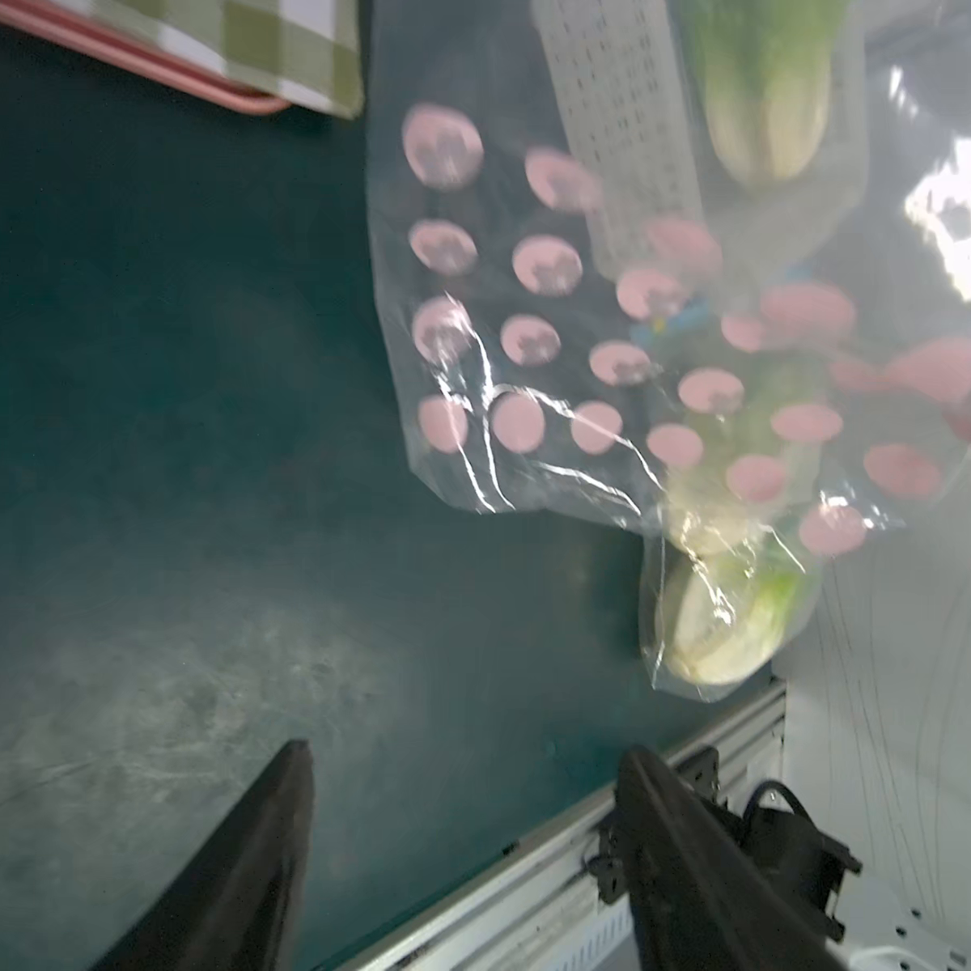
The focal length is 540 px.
Aligning the fingers with the green checked cloth @ (277, 45), as seen in the wrist camera, takes a vertical move of 14 cm up.
Taken left-right from the claw, the green checked cloth @ (277, 45) is located 8 cm left.
The along-axis distance from the fingertips to the green checked cloth @ (277, 45) works out to 23 cm.
